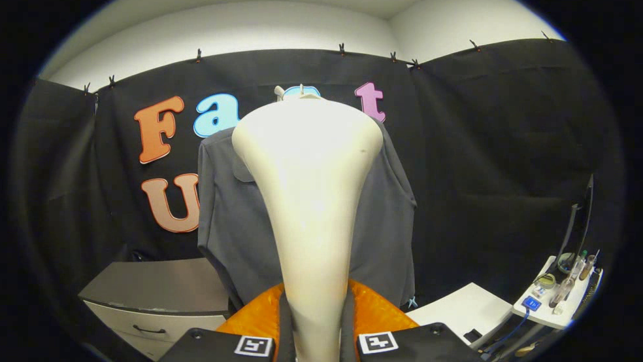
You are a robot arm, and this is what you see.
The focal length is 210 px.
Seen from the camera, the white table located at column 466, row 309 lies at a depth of 59 centimeters.
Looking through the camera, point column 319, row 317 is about 9 centimeters away.
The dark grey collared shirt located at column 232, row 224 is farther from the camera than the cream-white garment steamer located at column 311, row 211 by 25 centimeters.
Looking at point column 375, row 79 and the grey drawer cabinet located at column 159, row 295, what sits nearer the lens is the grey drawer cabinet located at column 159, row 295.
